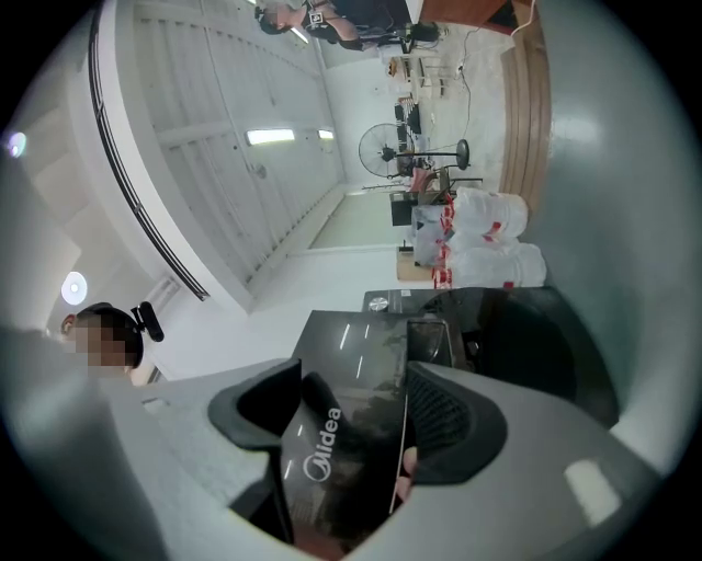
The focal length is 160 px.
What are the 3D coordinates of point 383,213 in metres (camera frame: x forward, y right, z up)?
(3.530, 0.676, 1.529)

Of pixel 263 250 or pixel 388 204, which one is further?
pixel 388 204

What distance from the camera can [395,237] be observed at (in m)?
2.66

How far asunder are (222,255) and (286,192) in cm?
179.1

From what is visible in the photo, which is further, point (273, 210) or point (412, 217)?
point (273, 210)

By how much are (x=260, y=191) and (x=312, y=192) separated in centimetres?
181.3

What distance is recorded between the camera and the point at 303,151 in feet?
10.23

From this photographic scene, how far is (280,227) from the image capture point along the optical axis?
265.1 centimetres

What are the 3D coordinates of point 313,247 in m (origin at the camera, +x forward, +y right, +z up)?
(2.947, -0.734, 0.623)

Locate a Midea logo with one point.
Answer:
(324, 449)

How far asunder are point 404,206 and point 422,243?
95.7cm

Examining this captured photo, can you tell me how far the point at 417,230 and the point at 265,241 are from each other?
2135 mm

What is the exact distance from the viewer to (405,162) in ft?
14.66

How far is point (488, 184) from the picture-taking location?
4.271 feet

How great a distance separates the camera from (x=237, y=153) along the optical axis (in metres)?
1.59

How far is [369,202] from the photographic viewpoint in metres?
4.28

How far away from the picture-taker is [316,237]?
10.549 ft

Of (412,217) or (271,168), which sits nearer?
(412,217)
